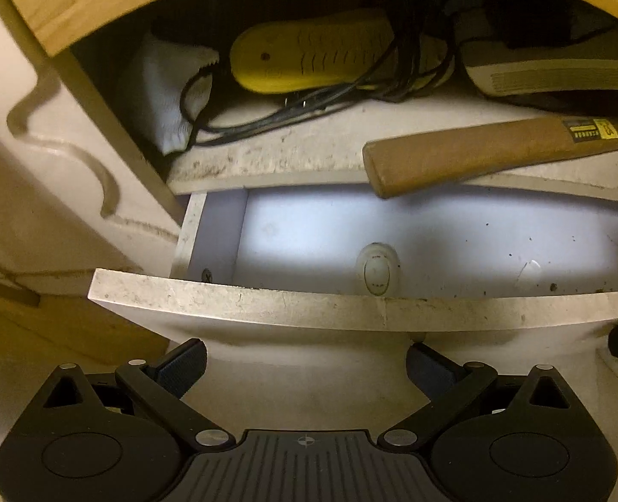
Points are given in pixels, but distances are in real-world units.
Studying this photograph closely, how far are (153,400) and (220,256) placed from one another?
0.169 meters

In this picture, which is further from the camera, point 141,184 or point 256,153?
point 256,153

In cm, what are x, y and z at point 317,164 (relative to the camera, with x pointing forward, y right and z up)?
(18.2, 0.5, 5.0)

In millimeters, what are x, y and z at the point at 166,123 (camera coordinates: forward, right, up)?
(185, -94, 86)

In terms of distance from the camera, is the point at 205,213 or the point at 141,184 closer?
the point at 141,184

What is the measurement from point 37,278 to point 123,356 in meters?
0.264

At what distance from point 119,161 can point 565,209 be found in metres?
0.365

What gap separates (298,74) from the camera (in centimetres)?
16.9

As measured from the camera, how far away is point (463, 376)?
90mm

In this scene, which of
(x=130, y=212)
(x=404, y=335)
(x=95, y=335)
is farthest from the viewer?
(x=95, y=335)

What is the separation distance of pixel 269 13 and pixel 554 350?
0.262 m

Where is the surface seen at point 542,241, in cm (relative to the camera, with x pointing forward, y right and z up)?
(22.7, 20.5, 1.2)

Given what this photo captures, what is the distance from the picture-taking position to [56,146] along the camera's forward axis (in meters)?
0.129

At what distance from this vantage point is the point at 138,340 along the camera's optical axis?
11.63 inches

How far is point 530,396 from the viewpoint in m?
0.065

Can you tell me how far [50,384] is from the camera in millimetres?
65

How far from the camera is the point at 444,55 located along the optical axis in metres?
0.169

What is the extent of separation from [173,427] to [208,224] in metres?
0.170

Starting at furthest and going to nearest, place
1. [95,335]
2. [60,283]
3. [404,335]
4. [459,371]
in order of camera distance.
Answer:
1. [60,283]
2. [95,335]
3. [404,335]
4. [459,371]

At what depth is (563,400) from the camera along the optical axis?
6.1 centimetres

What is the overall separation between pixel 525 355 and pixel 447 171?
0.105 m

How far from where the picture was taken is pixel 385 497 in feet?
0.136
